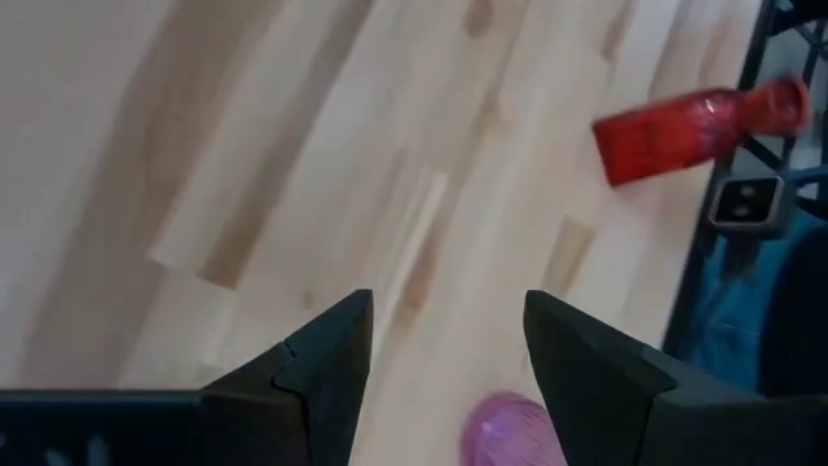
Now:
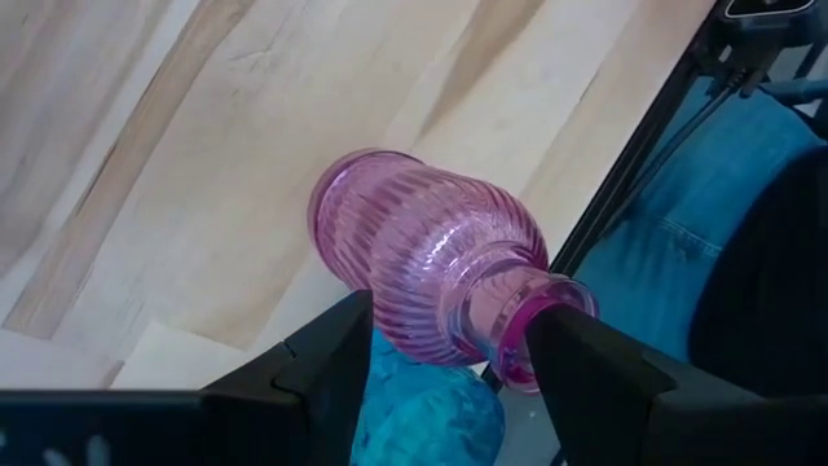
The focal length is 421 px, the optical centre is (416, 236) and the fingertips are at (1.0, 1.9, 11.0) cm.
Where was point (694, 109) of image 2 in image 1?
[712, 291]
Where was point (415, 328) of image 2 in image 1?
out of view
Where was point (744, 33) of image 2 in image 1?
[730, 232]
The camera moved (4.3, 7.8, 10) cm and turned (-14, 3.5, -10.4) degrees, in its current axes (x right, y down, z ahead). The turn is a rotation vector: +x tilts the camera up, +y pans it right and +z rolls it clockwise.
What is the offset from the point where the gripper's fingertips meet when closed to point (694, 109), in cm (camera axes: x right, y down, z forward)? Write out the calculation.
Match in image 1: (712, 291)
Lens distortion: small
Without the rotation = (712, 291) rotated by (14, -3.5, 10.4) degrees = (666, 236)
Parallax in y = 236 − 109 = 127 px
Pixels from centre = 236 − 236 = 0 px
Depth = (focal length × move down − pixels from centre × move ahead) / parallax = (421 × 7.8 − 0 × 10) / 127 = (3283.8 − 0) / 127 = 3283.8 / 127 = 25.9 cm
Right of the camera ≈ 17.4 cm
Down from the camera ≈ -7.9 cm
Offset = (right, down, depth) − fingertips = (17.4, -7.9, 25.9) − (1.0, 1.9, 11.0) = (16.4, -9.8, 14.9) cm
Between the fingers? no
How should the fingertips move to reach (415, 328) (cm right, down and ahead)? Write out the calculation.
Match in image 1: out of view, so can't triangulate
Depth ≈ 12.1 cm
Right of the camera = (x − centre x) × depth / focal length = (415 − 416) × 12.1 / 421 = 0.0 cm
Down from the camera = (y − centre y) × depth / focal length = (328 − 236) × 12.1 / 421 = 2.6 cm
Offset = (right, down, depth) − fingertips = (0.0, 2.6, 12.1) − (1.0, 1.9, 11.0) = (-1.0, 0.7, 1.1) cm
Between the fingers? maybe
